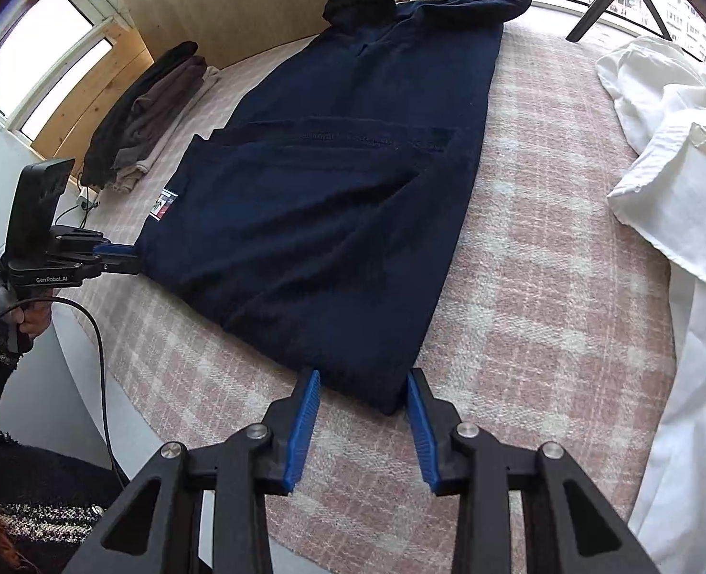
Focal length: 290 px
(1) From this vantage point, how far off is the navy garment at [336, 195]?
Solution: 16.4 centimeters.
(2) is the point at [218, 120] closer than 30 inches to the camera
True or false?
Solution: True.
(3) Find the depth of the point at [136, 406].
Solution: 18.1 centimeters.
